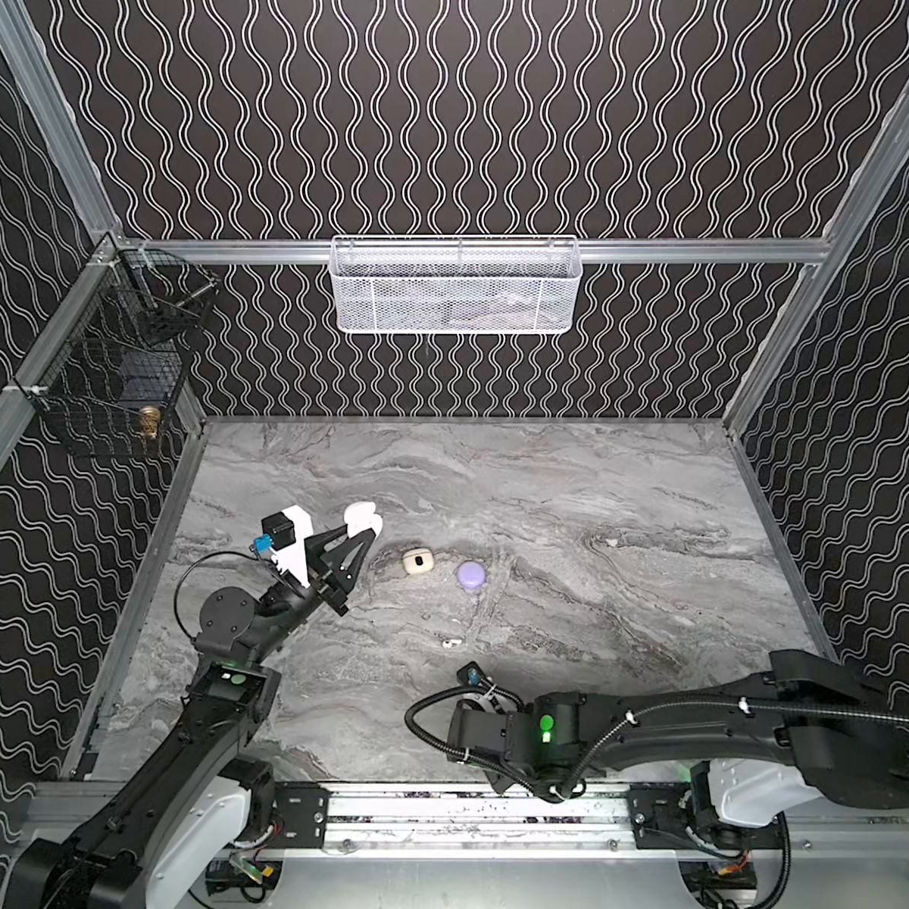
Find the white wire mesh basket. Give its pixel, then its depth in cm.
(402, 285), 103.8 cm
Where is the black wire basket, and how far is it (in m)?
(109, 377), 0.955 m
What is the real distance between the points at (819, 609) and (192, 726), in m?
1.018
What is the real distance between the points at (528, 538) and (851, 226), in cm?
72.0
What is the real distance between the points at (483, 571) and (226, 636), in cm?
51.0
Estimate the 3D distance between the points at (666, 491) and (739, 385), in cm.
29.6
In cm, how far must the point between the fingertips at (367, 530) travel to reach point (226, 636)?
21.8
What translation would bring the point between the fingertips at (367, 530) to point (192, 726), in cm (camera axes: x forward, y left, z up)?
-16.1, 15.5, -18.1
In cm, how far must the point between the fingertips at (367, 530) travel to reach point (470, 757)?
28.9
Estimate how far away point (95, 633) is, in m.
0.930
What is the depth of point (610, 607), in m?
0.963
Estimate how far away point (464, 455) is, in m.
1.173
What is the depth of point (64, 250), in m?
0.838
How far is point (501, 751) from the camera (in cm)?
59.4
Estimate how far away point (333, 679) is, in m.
0.885
